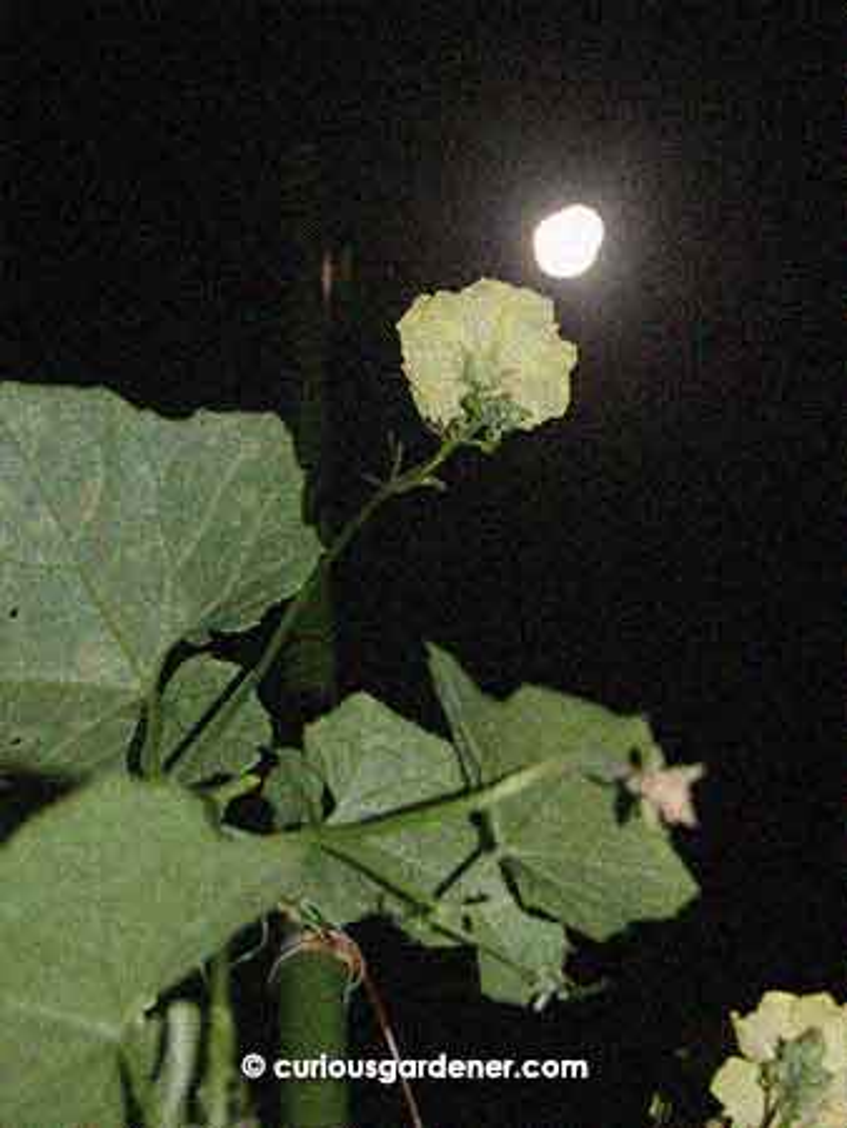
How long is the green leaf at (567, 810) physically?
133 mm

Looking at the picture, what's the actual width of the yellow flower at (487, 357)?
77 mm

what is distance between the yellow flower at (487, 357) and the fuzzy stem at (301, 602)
181 mm

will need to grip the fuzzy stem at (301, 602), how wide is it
5 mm

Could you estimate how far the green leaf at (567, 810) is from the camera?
942 mm

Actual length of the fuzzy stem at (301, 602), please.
172 mm

